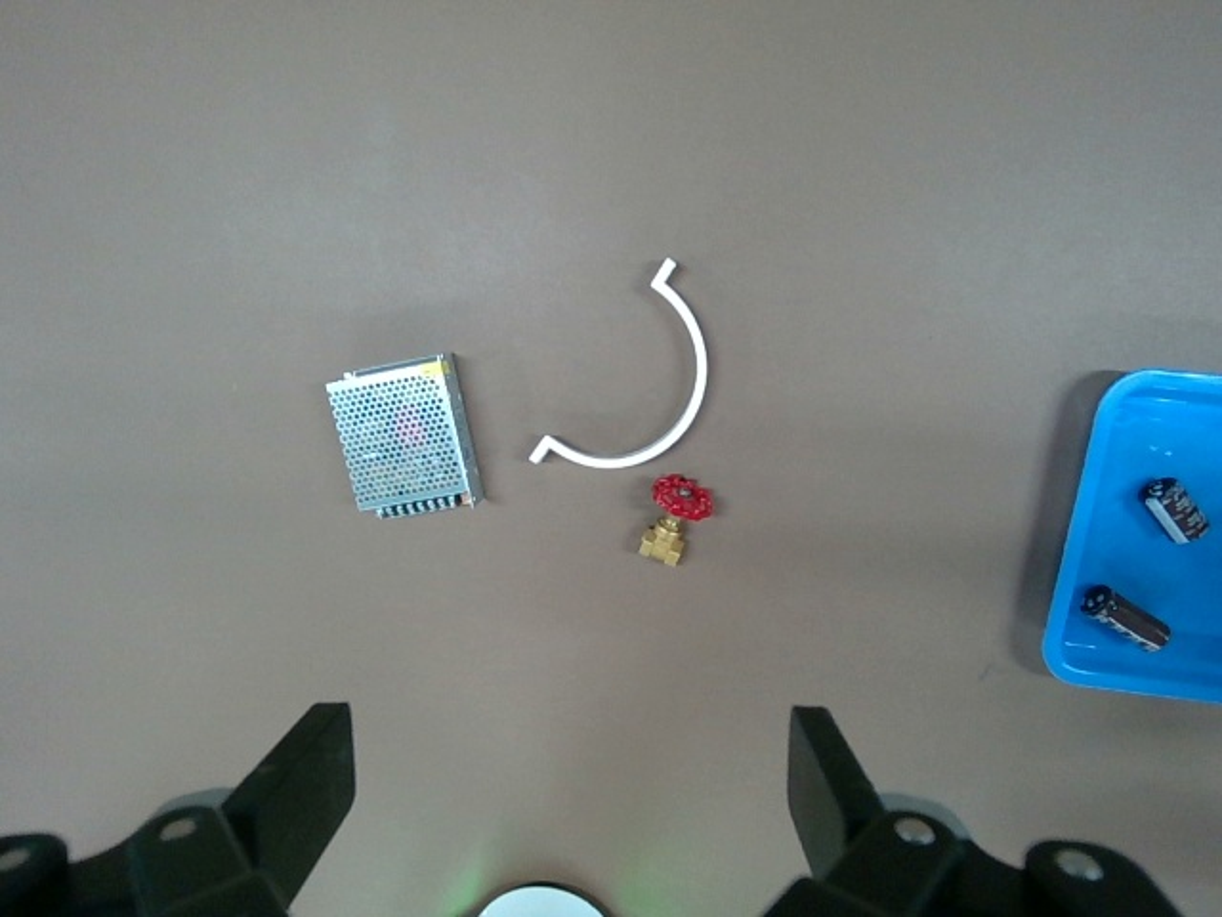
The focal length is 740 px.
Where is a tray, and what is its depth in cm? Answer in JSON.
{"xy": [1159, 415], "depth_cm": 58.6}
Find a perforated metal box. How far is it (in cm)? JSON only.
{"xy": [401, 419], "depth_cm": 60.5}
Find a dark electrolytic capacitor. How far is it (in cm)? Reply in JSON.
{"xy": [1104, 602], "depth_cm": 59.4}
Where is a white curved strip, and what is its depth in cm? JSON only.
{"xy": [548, 444], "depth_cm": 61.2}
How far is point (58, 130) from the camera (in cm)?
61.2
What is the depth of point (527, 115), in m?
0.58
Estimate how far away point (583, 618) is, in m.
0.67
